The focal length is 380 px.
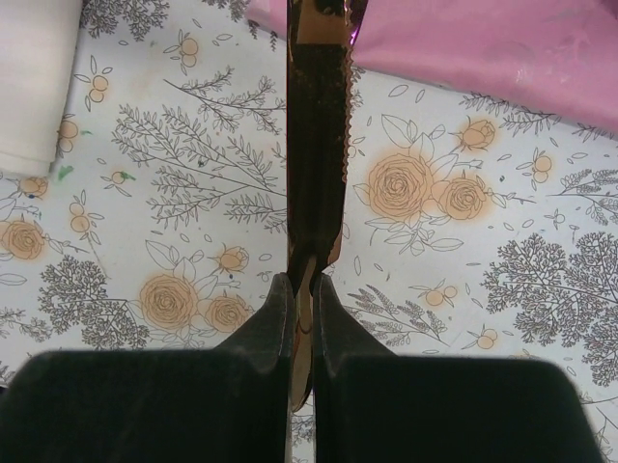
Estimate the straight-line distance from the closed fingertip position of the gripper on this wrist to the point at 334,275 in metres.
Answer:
0.103

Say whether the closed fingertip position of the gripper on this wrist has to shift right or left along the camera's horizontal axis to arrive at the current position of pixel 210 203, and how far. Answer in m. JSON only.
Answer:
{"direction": "left", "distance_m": 0.062}

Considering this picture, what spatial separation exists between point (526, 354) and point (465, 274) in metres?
0.072

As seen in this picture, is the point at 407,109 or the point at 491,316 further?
the point at 491,316

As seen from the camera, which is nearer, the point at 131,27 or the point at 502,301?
the point at 131,27

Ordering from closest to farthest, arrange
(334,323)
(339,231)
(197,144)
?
1. (334,323)
2. (339,231)
3. (197,144)

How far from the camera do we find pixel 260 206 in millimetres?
244

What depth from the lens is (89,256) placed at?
10.01 inches

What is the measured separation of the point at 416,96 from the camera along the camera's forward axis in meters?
0.227

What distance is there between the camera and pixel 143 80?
232 millimetres

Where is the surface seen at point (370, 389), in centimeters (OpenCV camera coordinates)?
(0.5, 1.3, 3.2)

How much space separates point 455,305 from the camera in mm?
250

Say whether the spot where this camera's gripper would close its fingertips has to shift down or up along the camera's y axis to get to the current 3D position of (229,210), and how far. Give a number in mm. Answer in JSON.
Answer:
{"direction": "up", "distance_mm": 35}

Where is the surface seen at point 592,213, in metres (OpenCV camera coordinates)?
(0.178, -0.014, 0.236)

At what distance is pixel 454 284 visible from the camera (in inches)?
9.76

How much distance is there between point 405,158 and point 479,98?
0.183 feet

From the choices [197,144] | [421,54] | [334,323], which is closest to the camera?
[334,323]

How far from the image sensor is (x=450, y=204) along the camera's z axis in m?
0.239

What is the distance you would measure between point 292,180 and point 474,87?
5.98 inches

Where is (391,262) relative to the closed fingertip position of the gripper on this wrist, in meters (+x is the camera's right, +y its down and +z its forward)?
(0.055, -0.002, 0.098)

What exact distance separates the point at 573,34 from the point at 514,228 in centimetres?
11.3

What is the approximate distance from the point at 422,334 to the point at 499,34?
0.188 m

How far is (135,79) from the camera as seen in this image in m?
0.232

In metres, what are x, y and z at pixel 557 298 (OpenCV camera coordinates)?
(0.163, 0.041, 0.247)

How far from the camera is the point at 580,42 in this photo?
208mm

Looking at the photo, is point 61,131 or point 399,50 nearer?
point 399,50
